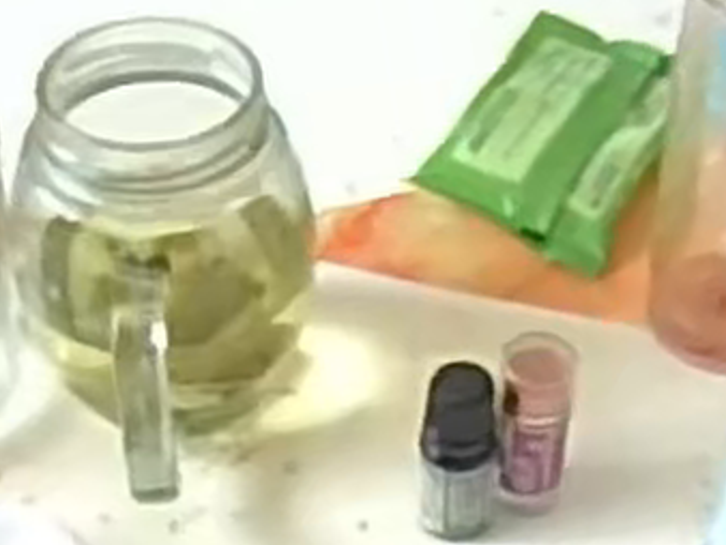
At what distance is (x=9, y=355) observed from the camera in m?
0.59

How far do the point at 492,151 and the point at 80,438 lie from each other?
0.19 meters

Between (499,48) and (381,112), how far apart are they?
0.211 feet

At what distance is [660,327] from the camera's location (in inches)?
23.80

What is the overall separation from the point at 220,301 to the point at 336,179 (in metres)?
0.13

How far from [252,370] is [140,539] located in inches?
2.84

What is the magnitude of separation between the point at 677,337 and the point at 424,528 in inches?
4.92

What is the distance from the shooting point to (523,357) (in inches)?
20.08

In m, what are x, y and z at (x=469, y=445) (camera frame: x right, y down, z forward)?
(0.032, 0.053, 0.515)

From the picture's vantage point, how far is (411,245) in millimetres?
637

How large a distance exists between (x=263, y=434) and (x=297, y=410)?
1.5 centimetres

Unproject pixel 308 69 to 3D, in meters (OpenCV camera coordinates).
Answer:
(-0.022, -0.085, 0.714)

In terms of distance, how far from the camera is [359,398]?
1.911ft

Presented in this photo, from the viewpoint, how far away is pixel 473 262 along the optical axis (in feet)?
2.07

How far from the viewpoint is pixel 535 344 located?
511 mm

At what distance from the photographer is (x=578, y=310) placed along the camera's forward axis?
615 mm

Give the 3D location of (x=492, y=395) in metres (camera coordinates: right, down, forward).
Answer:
(0.039, 0.037, 0.508)

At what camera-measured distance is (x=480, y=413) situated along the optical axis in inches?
19.90
